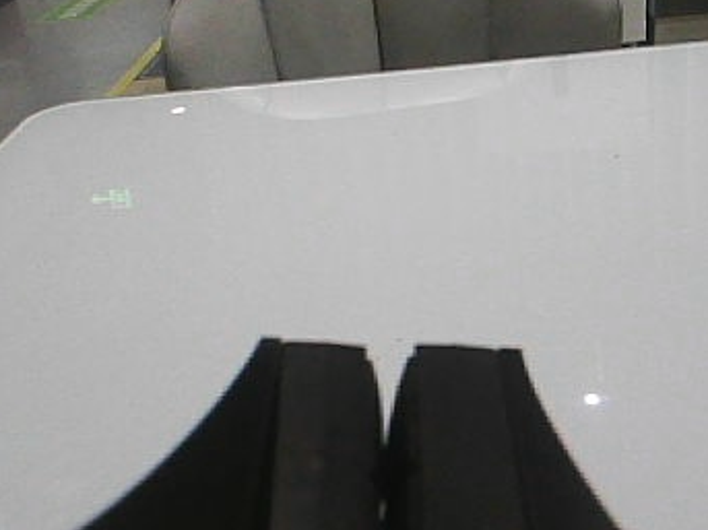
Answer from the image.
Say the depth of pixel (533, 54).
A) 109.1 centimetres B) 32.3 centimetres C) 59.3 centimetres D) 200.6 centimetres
A) 109.1 centimetres
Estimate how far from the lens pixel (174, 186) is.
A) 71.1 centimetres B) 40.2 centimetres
A) 71.1 centimetres
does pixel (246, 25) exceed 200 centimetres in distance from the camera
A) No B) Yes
A) No
